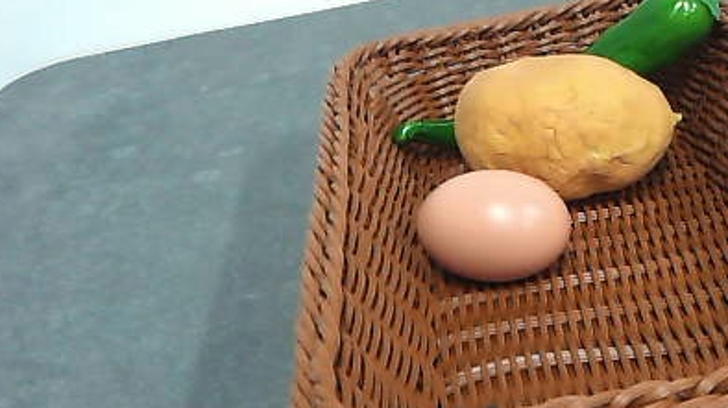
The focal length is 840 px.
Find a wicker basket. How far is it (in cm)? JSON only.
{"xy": [645, 399], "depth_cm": 20.1}
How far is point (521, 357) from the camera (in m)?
0.30
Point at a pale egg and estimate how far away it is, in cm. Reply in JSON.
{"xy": [494, 222], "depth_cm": 31.1}
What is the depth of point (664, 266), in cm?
32.7
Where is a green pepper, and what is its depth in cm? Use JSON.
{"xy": [667, 23], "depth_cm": 38.6}
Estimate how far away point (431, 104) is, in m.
0.45
